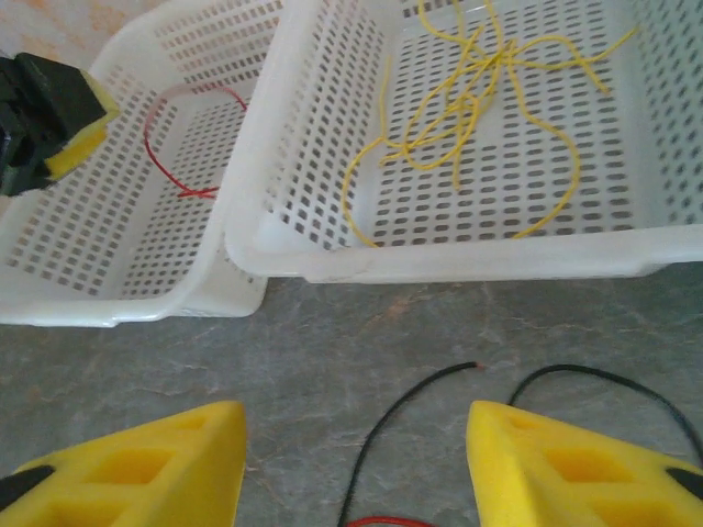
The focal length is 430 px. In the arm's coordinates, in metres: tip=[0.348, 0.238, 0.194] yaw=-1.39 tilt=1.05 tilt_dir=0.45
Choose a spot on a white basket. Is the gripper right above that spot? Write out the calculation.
White basket: at (633, 216)
Going straight down, the gripper lands at: (494, 475)
Gap right in the image ≈ 0.105 m
Gap up in the image ≈ 0.135 m
Image right, in the arm's axes = (cos(yaw), sin(yaw)) = (cos(-1.39), sin(-1.39)) = (0.180, -0.984)
Image up, in the arm's axes = (-sin(yaw), cos(yaw)) = (0.984, 0.180)
Move = gap right * image right + gap up * image up = 0.105 * (0.180, -0.984) + 0.135 * (0.984, 0.180) = (0.152, -0.079) m
Target = tip + move = (0.348, 0.238) + (0.152, -0.079) = (0.500, 0.159) m
Length of the move = sqrt(0.152^2 + (-0.079)^2) = 0.171 m
Lined up (within 0.02 m)? 0.171 >= 0.02, so no
